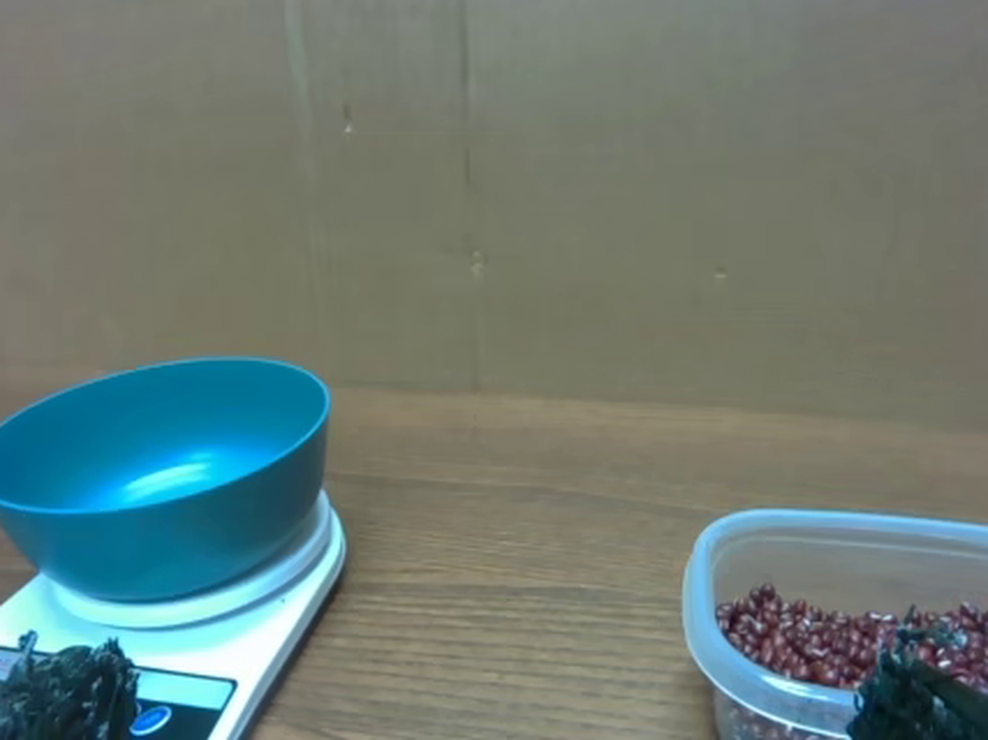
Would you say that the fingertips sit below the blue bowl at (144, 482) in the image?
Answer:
yes
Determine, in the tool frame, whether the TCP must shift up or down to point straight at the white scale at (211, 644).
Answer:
down
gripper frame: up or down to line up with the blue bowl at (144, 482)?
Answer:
down
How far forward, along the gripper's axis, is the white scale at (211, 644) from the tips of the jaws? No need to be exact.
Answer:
about 19 centimetres
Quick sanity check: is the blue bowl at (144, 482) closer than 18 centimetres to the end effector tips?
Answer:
no
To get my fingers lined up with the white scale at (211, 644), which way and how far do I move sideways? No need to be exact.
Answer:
left: 13 centimetres
